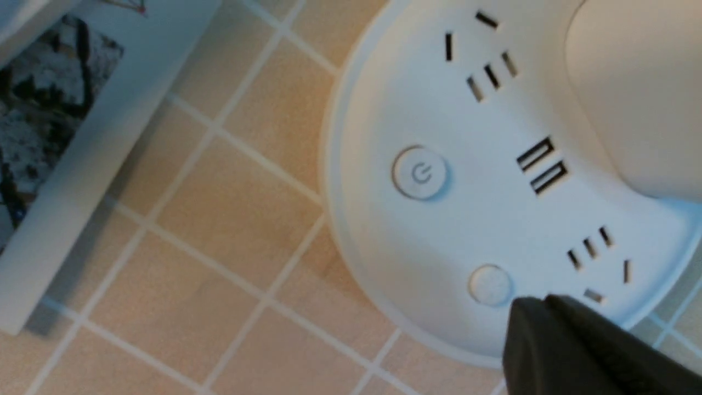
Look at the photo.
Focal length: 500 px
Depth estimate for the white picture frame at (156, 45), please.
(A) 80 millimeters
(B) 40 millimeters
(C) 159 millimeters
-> (C)
